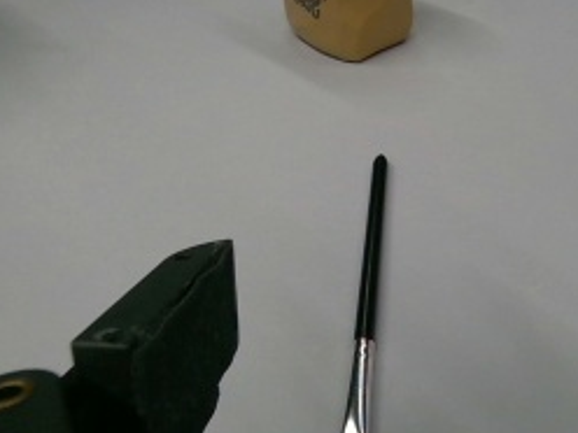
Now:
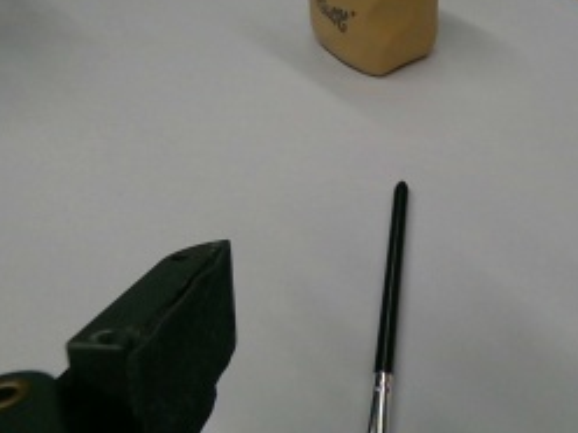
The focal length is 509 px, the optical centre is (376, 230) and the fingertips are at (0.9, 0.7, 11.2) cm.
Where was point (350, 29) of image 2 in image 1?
[323, 14]
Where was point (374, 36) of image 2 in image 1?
[347, 18]
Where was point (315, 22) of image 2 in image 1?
[290, 13]
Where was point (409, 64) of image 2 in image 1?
[386, 49]
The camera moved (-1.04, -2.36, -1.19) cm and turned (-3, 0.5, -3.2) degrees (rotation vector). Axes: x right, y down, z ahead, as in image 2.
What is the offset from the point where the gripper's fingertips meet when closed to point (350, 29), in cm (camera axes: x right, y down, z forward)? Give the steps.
In image 1: (323, 14)
Lens distortion: small
Corrected for the turn = (323, 14) rotated by (3, -0.5, 3.2) degrees = (330, -21)
Shift in y = -21 - 29 = -50 px
Pixels from centre = -21 - 230 = -251 px
Depth = (focal length · move down - pixels from centre · move ahead) / shift = (509 · (-2.36) - (-251) · (-1.19)) / (-50) = (-1201.24 - 298.69) / (-50) = -1499.93 / (-50) = 30.0 cm
Right of the camera ≈ -1.5 cm
Down from the camera ≈ -12.0 cm
From the fingertips = (right, down, depth) - fingertips = (-1.5, -12.0, 30.0) - (0.9, 0.7, 11.2) = (-2.4, -12.7, 18.8) cm
Would closing now pinch that exact spot? no
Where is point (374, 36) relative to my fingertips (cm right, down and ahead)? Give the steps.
In image 1: (347, 18)
Lens distortion: small
Corrected for the turn = (347, 18) rotated by (3, -0.5, 3.2) degrees = (355, -16)
Shift in y = -16 - 36 = -52 px
Pixels from centre = -16 - 230 = -246 px
Depth = (focal length · move down - pixels from centre · move ahead) / shift = (509 · (-2.36) - (-246) · (-1.19)) / (-52) = (-1201.24 - 292.74) / (-52) = -1493.98 / (-52) = 28.7 cm
Right of the camera = (x - centre x) · depth / focal length = (374 - 376) · 28.7 / 509 = -0.1 cm
Down from the camera = (y - centre y) · depth / focal length = (36 - 230) · 28.7 / 509 = -10.9 cm
From the fingertips = (right, down, depth) - fingertips = (-0.1, -10.9, 28.7) - (0.9, 0.7, 11.2) = (-1.0, -11.6, 17.5) cm
Would closing now pinch that exact spot? no
